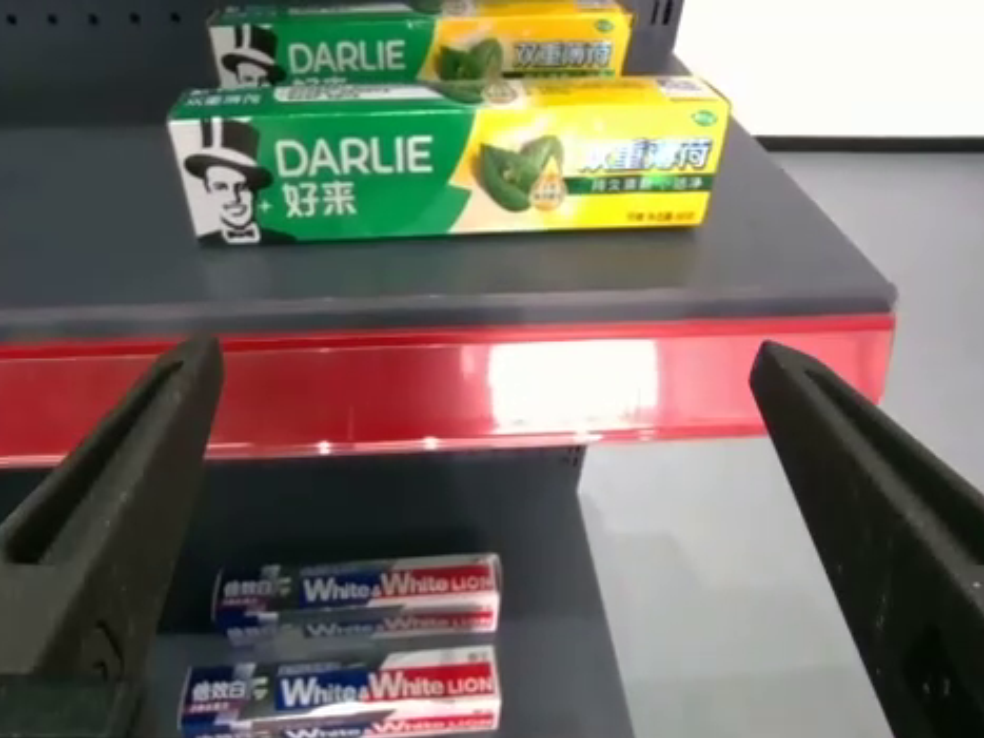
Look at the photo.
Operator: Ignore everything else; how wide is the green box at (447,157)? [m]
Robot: 0.047 m.
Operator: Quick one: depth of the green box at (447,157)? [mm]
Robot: 237 mm.
